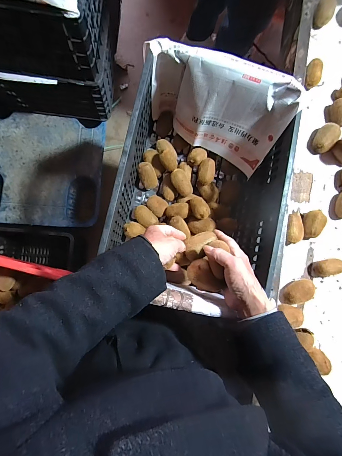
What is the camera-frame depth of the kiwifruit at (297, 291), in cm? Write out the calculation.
Edge pixels: (279, 296), (315, 288)
Physical size across the view: about 8.1 cm
Size in the image = sqrt((315 - 279)^2 + (296 - 288)^2) = 37 px
Focal length: about 250 px
Distance = focal length * physical size / size in the image = 250 * 8.1 / 37 = 54.7 cm
